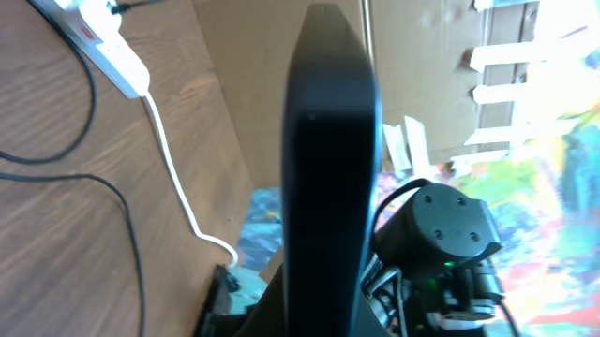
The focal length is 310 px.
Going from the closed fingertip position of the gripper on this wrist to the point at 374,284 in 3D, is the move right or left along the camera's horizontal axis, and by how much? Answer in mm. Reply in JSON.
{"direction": "right", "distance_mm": 59}

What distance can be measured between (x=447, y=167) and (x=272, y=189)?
588mm

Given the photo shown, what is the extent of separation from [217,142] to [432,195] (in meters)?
0.665

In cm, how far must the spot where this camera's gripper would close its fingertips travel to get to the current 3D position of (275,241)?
114.2

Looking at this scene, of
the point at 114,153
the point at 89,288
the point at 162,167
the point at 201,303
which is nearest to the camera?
the point at 89,288

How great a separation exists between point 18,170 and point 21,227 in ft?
0.182

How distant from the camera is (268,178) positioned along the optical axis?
103.1 centimetres

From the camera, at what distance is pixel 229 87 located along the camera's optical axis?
2.884 ft

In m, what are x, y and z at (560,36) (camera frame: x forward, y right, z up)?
(0.795, 0.683, 0.349)

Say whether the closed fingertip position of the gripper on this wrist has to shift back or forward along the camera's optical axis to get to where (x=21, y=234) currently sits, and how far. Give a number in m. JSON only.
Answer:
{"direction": "forward", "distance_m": 0.199}

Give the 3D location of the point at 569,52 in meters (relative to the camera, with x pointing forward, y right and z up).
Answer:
(0.814, 0.724, 0.314)

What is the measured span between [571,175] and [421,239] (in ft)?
3.746

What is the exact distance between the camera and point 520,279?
3.978ft

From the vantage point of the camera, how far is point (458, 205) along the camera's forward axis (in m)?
0.220

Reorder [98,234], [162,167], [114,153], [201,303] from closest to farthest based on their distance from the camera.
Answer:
[98,234]
[114,153]
[162,167]
[201,303]

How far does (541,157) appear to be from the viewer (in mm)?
972

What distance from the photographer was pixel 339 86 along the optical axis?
4.5 centimetres

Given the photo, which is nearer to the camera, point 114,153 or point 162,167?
point 114,153

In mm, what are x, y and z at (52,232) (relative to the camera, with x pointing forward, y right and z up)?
(325, -267, -69)

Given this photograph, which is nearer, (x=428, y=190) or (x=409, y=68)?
(x=428, y=190)

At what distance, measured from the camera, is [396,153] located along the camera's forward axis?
977 mm

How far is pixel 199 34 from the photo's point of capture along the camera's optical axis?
30.86 inches

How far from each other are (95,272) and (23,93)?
8.53 inches

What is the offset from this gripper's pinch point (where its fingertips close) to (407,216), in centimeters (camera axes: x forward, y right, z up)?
(12.1, 7.7, 0.0)

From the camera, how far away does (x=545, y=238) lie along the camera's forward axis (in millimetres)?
1114

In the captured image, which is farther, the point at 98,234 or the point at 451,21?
the point at 451,21

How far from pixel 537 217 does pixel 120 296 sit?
1.282m
